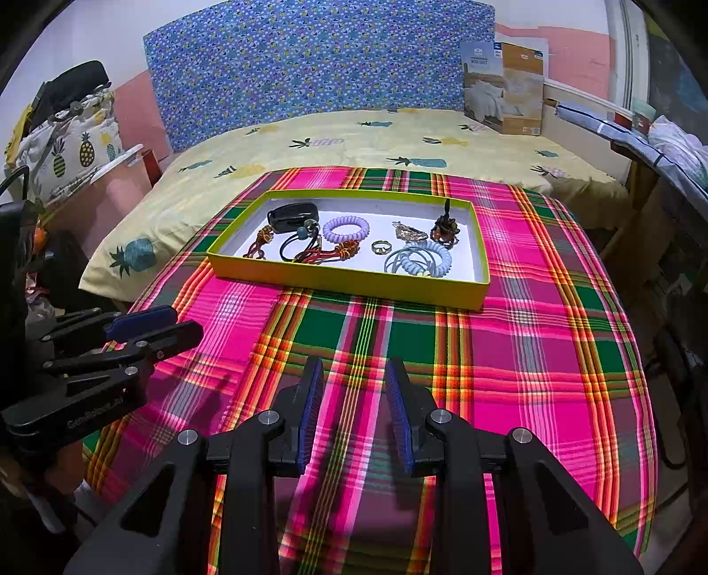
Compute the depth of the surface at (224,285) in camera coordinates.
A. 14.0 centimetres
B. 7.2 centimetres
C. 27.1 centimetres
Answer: C
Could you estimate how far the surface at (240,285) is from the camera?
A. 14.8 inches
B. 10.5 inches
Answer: B
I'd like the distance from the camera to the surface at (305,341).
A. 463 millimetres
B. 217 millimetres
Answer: B
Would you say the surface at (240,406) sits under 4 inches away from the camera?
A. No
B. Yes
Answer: A
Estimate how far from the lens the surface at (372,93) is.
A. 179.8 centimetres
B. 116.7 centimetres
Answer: B
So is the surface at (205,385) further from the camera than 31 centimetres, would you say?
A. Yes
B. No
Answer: B
